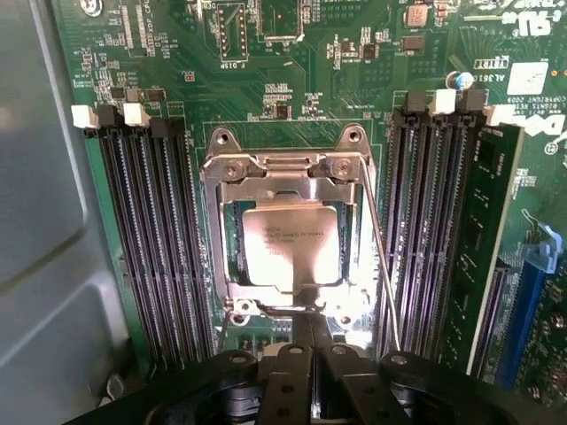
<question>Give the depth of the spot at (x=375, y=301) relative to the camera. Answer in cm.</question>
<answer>~17.6 centimetres</answer>
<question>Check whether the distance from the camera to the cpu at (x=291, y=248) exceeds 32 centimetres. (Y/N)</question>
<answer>N</answer>
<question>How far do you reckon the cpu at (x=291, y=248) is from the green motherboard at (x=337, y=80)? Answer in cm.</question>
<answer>~7.5 centimetres</answer>
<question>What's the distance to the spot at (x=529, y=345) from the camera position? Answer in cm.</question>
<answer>~16.7 centimetres</answer>
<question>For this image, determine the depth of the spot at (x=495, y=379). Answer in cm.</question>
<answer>~19.2 centimetres</answer>
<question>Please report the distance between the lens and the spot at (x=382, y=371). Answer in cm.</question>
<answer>~9.7 centimetres</answer>
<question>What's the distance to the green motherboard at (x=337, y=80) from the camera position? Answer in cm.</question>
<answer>~14.0 centimetres</answer>
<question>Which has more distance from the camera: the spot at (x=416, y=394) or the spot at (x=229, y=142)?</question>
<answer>the spot at (x=229, y=142)</answer>
